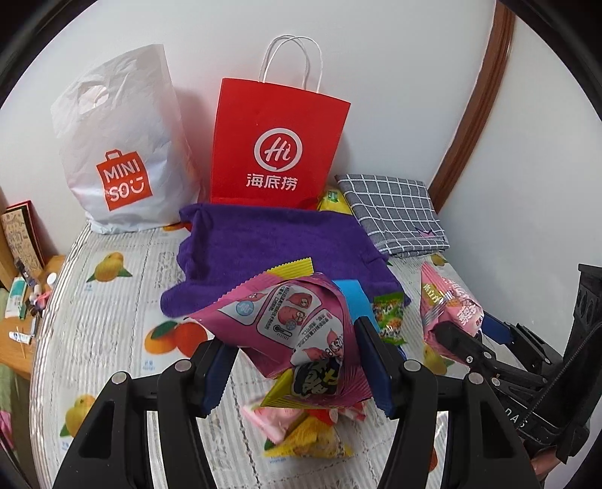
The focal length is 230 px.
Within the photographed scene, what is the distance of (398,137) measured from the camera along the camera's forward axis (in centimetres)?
51.8

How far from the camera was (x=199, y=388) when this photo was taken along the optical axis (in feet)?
0.207

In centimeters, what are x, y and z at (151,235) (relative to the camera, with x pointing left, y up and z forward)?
(26.2, 4.6, 35.5)

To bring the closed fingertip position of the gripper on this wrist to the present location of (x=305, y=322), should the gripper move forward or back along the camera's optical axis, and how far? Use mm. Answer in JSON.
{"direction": "back", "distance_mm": 41}

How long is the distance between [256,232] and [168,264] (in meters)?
0.174

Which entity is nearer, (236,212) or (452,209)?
(236,212)

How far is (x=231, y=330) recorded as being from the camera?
8.6cm

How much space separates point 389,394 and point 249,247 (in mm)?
357

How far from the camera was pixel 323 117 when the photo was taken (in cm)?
34.3

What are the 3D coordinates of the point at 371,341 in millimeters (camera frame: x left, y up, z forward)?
(-30, -32, 87)

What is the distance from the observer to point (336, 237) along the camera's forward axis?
474mm

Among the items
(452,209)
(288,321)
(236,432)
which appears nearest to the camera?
(288,321)

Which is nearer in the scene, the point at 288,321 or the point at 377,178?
the point at 288,321

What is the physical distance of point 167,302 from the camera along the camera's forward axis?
0.254m

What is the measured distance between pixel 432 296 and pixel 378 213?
1.317ft

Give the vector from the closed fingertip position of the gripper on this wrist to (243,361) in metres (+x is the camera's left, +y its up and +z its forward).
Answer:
(0.063, -0.083, 0.118)

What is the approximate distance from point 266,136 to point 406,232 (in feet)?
1.293

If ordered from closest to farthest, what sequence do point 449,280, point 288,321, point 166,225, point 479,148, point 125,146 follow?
point 288,321 → point 449,280 → point 125,146 → point 166,225 → point 479,148

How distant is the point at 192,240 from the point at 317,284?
0.923ft

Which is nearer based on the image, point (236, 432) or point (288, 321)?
point (288, 321)

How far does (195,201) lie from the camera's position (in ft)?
1.317

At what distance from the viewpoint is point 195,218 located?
1.199ft

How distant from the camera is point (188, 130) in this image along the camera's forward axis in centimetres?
37.3

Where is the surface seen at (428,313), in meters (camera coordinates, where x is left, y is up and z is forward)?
(-0.104, -0.042, 0.159)

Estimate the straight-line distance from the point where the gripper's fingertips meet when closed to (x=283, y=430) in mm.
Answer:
144

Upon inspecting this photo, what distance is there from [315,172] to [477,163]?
56.0 centimetres

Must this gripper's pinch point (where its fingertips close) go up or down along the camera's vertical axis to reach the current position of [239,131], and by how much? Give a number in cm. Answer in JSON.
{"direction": "up", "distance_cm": 24.6}
